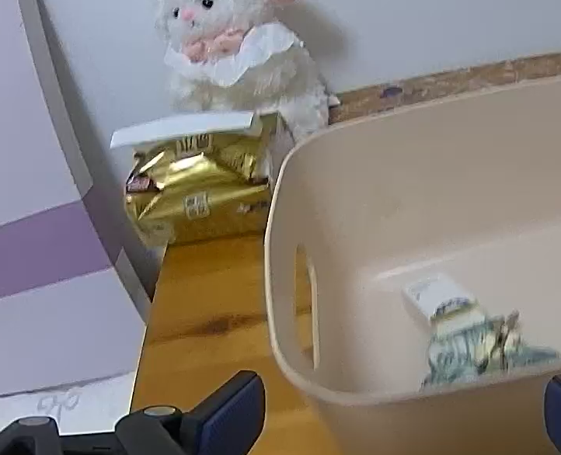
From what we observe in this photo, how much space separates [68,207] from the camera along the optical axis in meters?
0.633

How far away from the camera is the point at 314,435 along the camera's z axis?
32.0 cm

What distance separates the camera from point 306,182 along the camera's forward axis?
0.341 metres

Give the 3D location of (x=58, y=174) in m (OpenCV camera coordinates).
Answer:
(-0.251, -0.059, 0.615)

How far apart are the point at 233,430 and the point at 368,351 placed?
0.238m

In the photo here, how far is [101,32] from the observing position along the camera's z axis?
24.39 inches

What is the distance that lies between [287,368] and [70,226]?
50.3 cm

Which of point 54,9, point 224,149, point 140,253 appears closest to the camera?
point 224,149

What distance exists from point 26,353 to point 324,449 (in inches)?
22.93

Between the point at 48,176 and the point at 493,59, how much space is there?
0.527 metres

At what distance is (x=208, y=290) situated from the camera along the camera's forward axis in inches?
17.74

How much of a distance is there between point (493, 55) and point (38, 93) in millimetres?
514

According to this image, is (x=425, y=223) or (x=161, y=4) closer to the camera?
(x=425, y=223)

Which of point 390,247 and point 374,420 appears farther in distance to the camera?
point 390,247

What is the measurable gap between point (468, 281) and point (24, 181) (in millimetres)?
499

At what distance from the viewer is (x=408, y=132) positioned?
34.3 centimetres

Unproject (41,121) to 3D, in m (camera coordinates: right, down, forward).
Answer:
(-0.265, -0.114, 0.590)

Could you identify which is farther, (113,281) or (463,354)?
(113,281)

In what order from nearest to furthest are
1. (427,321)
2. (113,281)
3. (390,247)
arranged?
(427,321) < (390,247) < (113,281)

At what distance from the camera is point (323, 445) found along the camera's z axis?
312 mm

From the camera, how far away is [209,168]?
48.6cm

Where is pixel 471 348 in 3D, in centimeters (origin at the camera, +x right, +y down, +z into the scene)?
(10.1, 6.6, 29.5)

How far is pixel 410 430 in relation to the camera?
19.9 cm
